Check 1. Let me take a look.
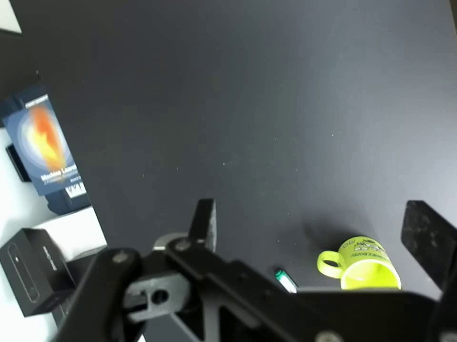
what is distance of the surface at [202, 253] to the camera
Looks like 11.2 cm.
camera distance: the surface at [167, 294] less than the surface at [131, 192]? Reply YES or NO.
YES.
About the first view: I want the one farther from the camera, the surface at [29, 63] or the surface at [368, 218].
The surface at [29, 63], I'd say.
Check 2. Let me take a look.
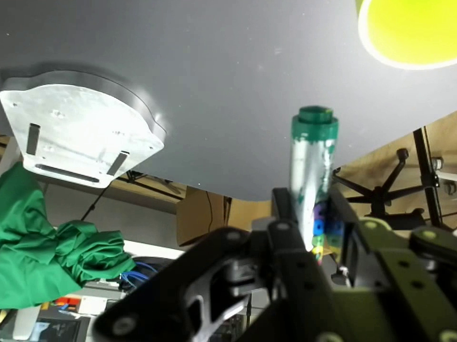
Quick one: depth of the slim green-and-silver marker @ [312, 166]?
I'd estimate 14.3 cm.
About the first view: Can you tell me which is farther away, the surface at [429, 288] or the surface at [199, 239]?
The surface at [429, 288] is the more distant one.
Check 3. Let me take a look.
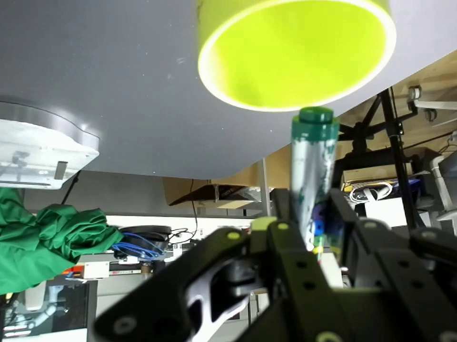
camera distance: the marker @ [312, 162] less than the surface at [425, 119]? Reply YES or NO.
YES.
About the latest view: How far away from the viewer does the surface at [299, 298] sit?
8.2 cm, roughly.
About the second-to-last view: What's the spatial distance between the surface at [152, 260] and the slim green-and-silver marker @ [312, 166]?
I'd say 143.0 cm.
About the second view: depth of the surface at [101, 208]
Roughly 255.7 cm.
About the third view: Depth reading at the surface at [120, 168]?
Looks like 60.8 cm.
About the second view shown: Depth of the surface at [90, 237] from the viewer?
That's 121.7 cm.
